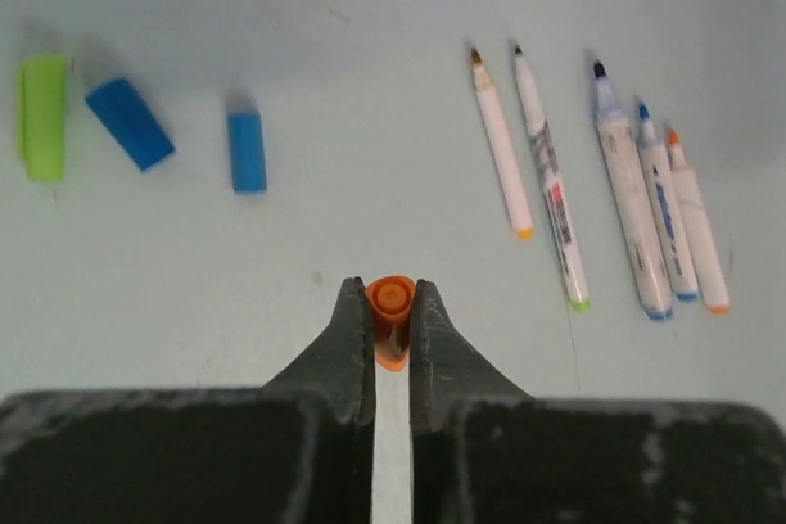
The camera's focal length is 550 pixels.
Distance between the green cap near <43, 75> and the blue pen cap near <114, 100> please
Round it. Around 1 inch
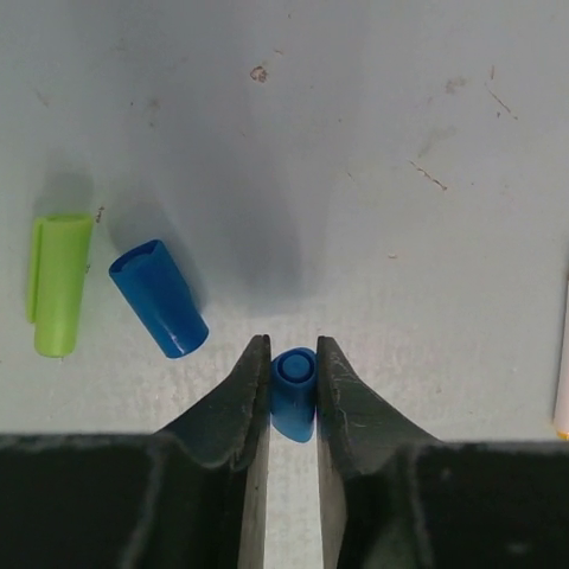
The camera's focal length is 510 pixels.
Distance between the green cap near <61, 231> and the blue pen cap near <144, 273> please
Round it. Around 1 inch
